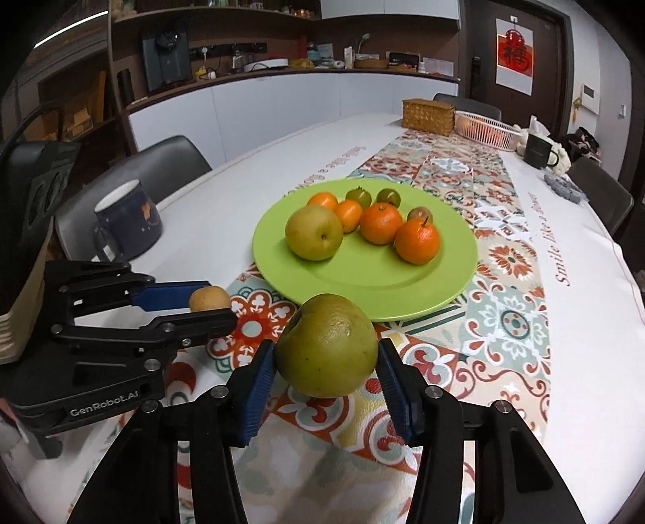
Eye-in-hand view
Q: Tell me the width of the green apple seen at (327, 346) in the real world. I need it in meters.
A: 0.043 m
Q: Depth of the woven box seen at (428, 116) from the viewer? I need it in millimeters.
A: 597 mm
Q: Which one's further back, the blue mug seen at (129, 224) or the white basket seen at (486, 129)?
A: the white basket
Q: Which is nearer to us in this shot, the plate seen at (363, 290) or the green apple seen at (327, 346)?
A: the green apple
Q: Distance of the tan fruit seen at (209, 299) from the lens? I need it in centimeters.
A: 14.0 cm
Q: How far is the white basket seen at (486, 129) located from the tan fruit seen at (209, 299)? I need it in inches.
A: 32.7 in
